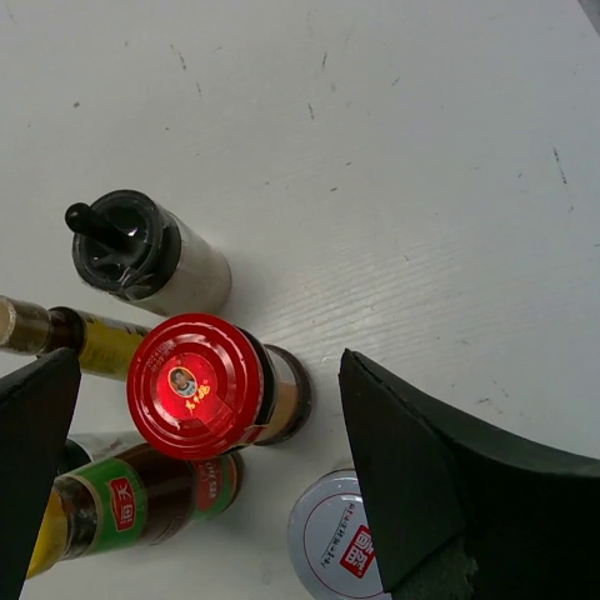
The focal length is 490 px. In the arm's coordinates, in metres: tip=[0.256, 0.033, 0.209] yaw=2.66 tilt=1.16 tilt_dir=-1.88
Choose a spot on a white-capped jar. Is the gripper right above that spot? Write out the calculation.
White-capped jar: at (330, 543)
Where the gripper would land: (279, 384)
Offset right in the image ≈ 0.017 m
Offset up in the image ≈ -0.069 m
Image right, in the arm's axes = (cos(yaw), sin(yaw)) = (cos(2.66), sin(2.66)) = (-0.886, 0.463)
Image up, in the arm's axes = (-sin(yaw), cos(yaw)) = (-0.463, -0.886)
Move = offset right * image right + offset up * image up = 0.017 * (-0.886, 0.463) + (-0.069) * (-0.463, -0.886) = (0.017, 0.069) m
Target = tip + move = (0.256, 0.033) + (0.017, 0.069) = (0.273, 0.102) m
Distance to move = sqrt(0.017^2 + 0.069^2) = 0.071 m
Lined up (within 0.02 m)? 0.071 >= 0.02, so no
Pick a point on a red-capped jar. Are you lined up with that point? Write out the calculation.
Red-capped jar: at (210, 393)
Where the gripper would land: (279, 384)
Offset right in the image ≈ -0.026 m
Offset up in the image ≈ -0.004 m
Image right, in the arm's axes = (cos(yaw), sin(yaw)) = (cos(2.66), sin(2.66)) = (-0.886, 0.463)
Image up, in the arm's axes = (-sin(yaw), cos(yaw)) = (-0.463, -0.886)
Move = offset right * image right + offset up * image up = -0.026 * (-0.886, 0.463) + (-0.004) * (-0.463, -0.886) = (0.025, -0.008) m
Target = tip + move = (0.256, 0.033) + (0.025, -0.008) = (0.281, 0.025) m
Distance to move = sqrt(0.025^2 + (-0.008)^2) = 0.026 m
Lined up (within 0.02 m)? 0.026 >= 0.02, so no
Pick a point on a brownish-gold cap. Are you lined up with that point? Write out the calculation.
Brownish-gold cap: at (13, 325)
Where the gripper would land: (279, 384)
Offset right in the image ≈ -0.124 m
Offset up in the image ≈ 0.029 m
Image right, in the arm's axes = (cos(yaw), sin(yaw)) = (cos(2.66), sin(2.66)) = (-0.886, 0.463)
Image up, in the arm's axes = (-sin(yaw), cos(yaw)) = (-0.463, -0.886)
Move = offset right * image right + offset up * image up = -0.124 * (-0.886, 0.463) + 0.029 * (-0.463, -0.886) = (0.096, -0.083) m
Target = tip + move = (0.256, 0.033) + (0.096, -0.083) = (0.352, -0.050) m
Distance to move = sqrt(0.096^2 + (-0.083)^2) = 0.127 m
Lined up (within 0.02 m)? 0.127 >= 0.02, so no
